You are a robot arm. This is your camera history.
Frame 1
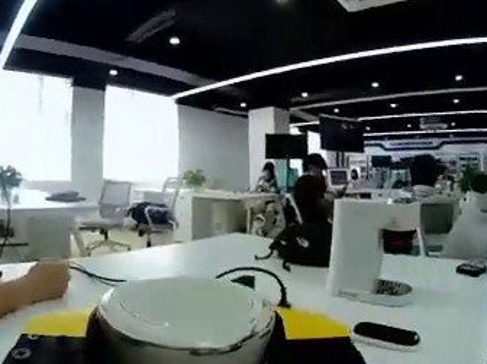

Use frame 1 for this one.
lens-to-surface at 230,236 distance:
1.34 metres
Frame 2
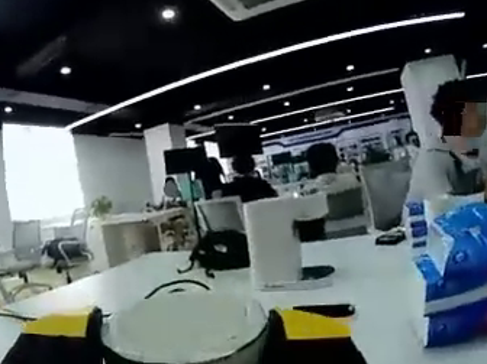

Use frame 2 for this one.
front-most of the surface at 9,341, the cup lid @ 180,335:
the cup lid @ 180,335
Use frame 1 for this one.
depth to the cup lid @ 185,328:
0.08 metres
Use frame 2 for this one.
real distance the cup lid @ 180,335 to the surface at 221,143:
3.22 metres
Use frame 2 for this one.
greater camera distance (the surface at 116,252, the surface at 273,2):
the surface at 116,252
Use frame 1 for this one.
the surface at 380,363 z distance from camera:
0.35 metres
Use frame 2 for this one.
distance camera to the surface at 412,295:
0.48 metres
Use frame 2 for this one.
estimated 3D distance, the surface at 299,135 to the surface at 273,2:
3.51 metres
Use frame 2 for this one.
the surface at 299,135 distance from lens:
5.98 metres
